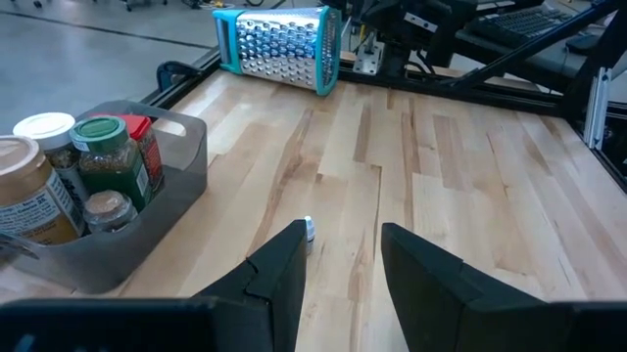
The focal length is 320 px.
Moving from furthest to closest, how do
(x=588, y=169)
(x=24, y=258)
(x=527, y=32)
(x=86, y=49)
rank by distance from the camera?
1. (x=86, y=49)
2. (x=527, y=32)
3. (x=588, y=169)
4. (x=24, y=258)

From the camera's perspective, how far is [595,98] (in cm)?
57.8

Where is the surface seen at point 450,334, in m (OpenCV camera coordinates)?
(0.027, 0.031, 0.063)

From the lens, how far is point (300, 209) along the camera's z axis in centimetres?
38.6

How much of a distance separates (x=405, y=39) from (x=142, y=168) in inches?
15.57

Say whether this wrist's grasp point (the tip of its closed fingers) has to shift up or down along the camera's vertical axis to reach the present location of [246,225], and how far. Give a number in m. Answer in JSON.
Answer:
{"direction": "down", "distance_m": 0.033}

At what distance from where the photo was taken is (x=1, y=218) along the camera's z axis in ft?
0.786

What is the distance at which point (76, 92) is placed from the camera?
220.5 cm

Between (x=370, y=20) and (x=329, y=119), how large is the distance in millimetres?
178

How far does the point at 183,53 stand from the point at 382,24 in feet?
9.632

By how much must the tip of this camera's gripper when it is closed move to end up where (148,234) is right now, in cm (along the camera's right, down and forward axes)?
(-17.3, 3.4, 19.7)

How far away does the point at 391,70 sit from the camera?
2.205 ft

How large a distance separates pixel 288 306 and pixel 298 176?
0.358 metres

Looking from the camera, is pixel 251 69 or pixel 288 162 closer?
pixel 288 162

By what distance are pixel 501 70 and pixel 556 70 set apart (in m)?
0.183

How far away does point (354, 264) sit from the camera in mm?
334

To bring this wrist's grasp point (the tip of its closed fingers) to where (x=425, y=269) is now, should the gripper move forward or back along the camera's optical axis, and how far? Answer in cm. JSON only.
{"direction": "back", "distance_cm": 3.7}

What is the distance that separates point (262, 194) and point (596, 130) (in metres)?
0.610

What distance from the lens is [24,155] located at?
242 mm

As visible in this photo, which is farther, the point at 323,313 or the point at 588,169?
the point at 588,169

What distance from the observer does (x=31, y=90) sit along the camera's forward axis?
215.6 centimetres

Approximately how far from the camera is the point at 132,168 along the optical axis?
306mm

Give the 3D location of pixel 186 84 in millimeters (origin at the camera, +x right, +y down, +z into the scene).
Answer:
(-235, -172, 573)

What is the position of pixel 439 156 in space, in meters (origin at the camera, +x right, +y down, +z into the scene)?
(0.193, -0.035, 0.498)

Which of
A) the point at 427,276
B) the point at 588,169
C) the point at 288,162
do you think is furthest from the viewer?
the point at 588,169

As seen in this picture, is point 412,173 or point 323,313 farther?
point 412,173

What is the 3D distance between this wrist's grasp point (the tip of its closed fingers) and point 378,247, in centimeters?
25.6
